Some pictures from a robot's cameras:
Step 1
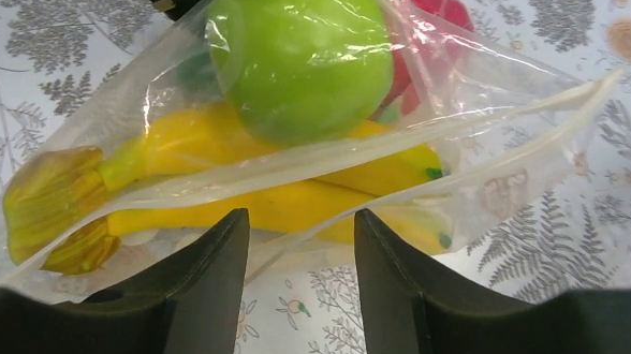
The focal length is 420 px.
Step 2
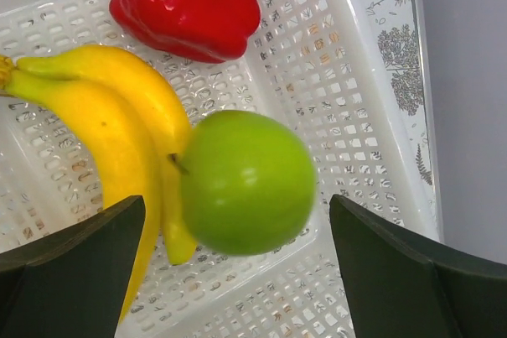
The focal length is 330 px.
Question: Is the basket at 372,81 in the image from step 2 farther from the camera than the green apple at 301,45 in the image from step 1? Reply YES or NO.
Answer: YES

